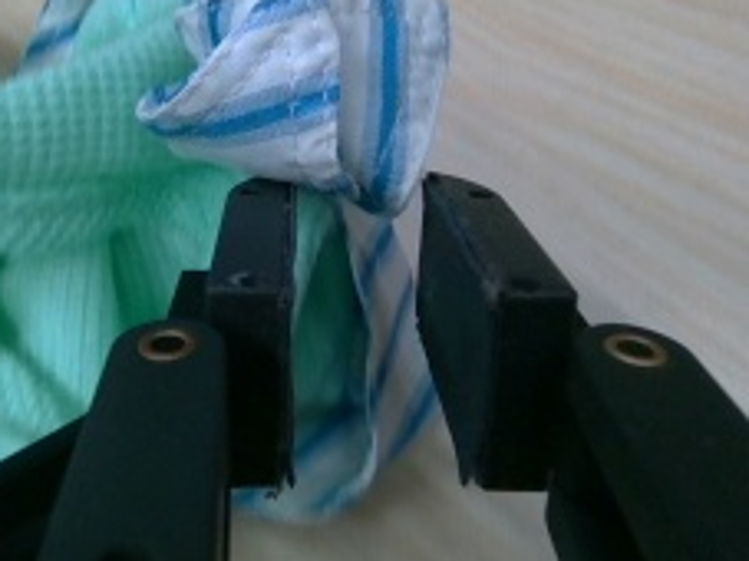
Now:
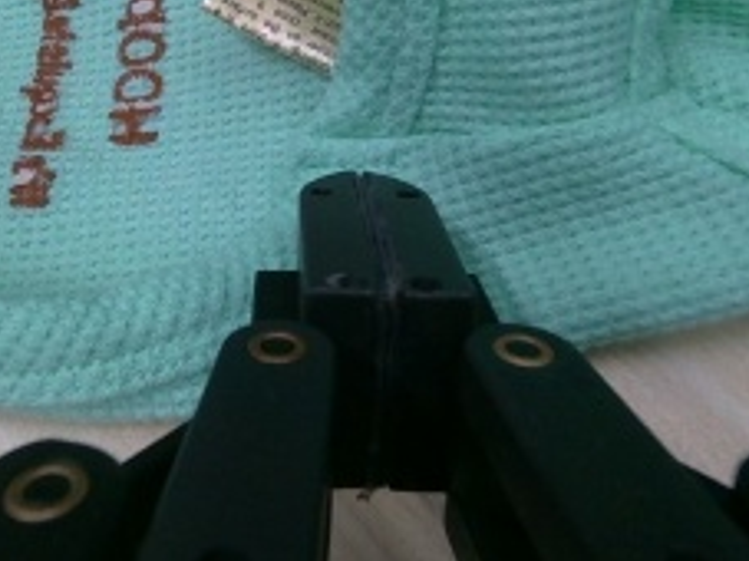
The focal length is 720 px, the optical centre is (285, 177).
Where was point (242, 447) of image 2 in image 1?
on the gripper
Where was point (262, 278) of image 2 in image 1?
on the gripper
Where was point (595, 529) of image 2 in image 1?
on the gripper
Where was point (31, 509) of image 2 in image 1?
on the gripper
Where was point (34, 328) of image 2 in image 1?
out of view
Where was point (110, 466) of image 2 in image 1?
on the gripper
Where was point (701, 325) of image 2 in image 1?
out of view
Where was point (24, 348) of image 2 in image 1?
out of view
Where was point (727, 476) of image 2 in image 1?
on the gripper
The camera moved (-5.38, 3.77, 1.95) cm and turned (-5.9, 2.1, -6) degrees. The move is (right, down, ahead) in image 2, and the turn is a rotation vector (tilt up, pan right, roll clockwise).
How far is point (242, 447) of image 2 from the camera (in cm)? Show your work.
Same point in image 1: it moves with the camera, so can't triangulate
Depth ≈ 5.6 cm
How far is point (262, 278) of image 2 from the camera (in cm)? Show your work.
Same point in image 1: it moves with the camera, so can't triangulate
Depth ≈ 8.5 cm
